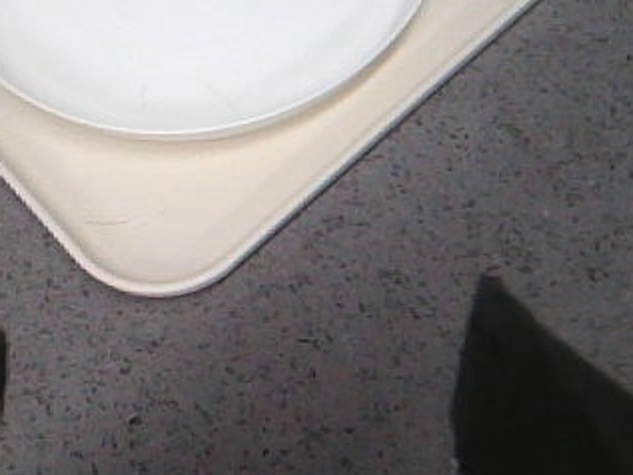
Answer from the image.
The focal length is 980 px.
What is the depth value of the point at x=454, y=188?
31.7 centimetres
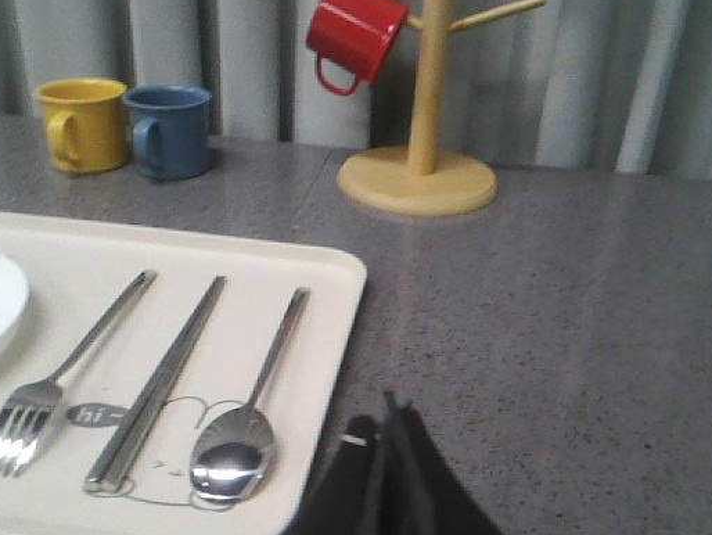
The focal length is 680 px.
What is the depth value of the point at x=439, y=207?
58.5 centimetres
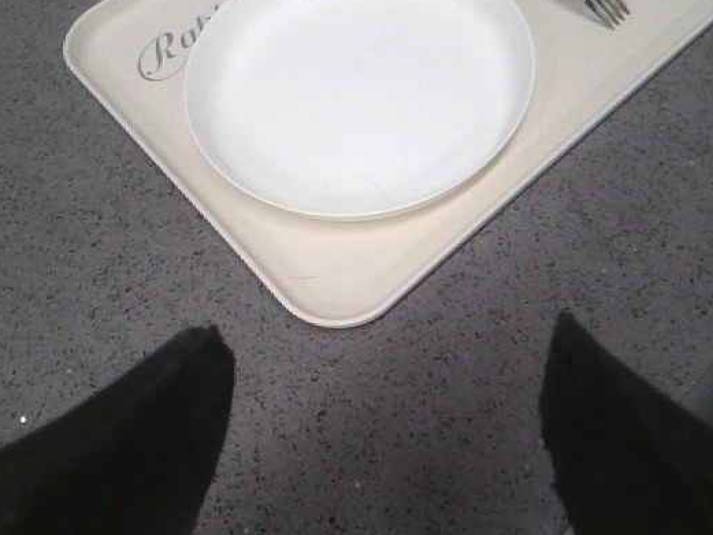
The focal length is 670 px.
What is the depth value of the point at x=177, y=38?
39.8 centimetres
